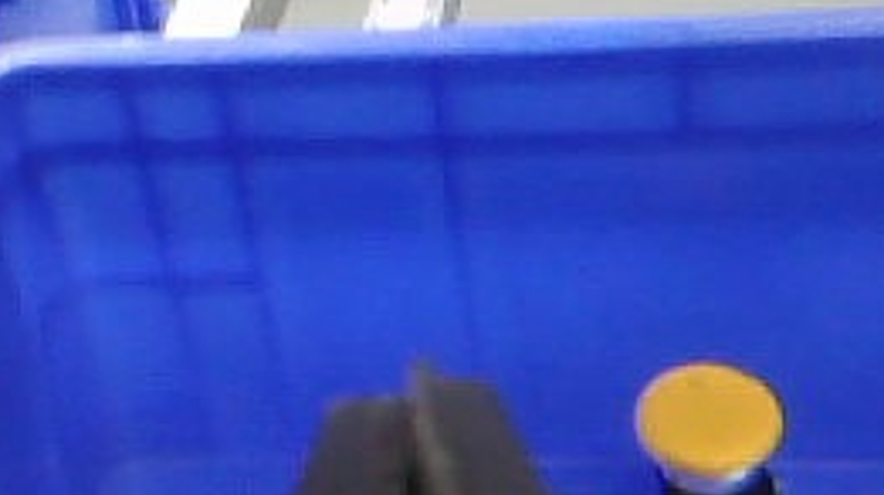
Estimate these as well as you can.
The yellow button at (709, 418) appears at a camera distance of 44.5 centimeters.
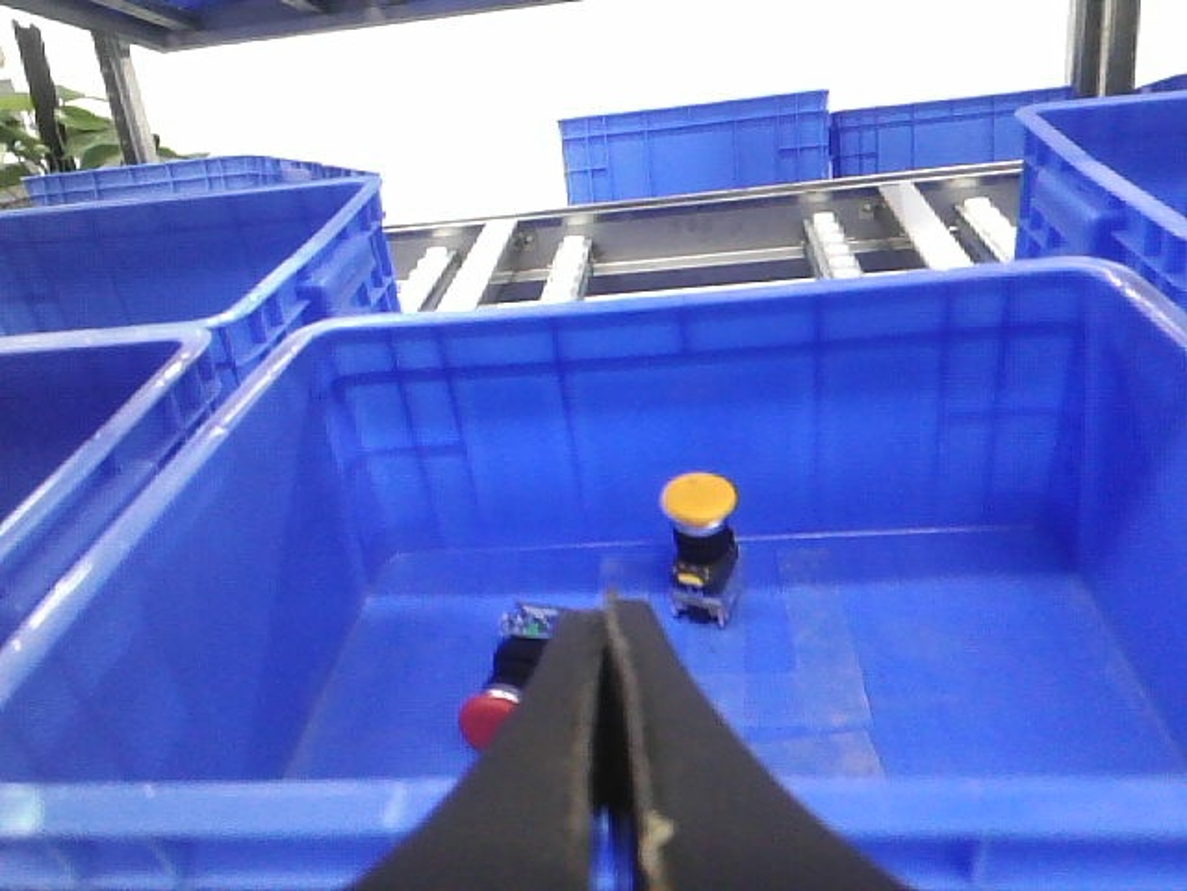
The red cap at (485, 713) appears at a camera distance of 42.9 centimeters.
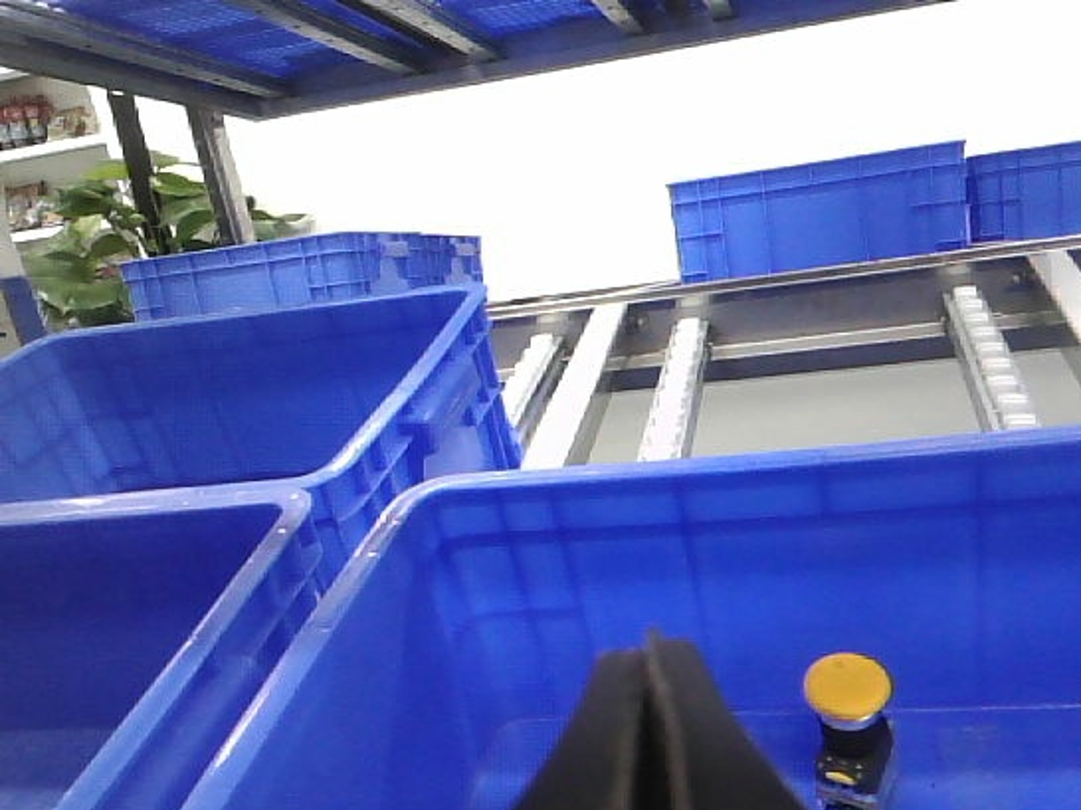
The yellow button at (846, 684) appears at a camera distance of 44.3 centimeters.
